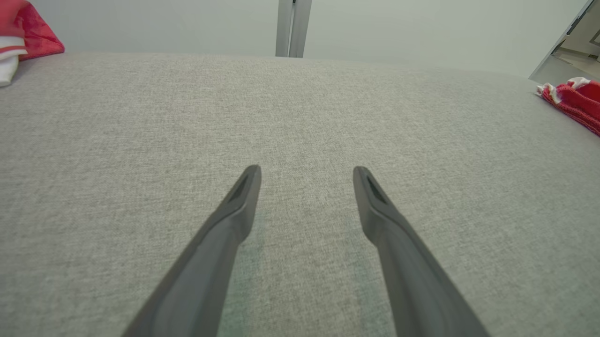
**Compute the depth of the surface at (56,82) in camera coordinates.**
0.184 meters

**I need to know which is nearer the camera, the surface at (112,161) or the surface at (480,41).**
the surface at (112,161)

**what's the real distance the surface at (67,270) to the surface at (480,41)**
1.022 meters

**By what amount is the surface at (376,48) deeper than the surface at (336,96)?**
0.422 meters

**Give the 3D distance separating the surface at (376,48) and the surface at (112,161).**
0.693 meters

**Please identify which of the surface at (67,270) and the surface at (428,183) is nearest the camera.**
the surface at (67,270)

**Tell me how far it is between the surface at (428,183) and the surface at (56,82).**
0.308 meters

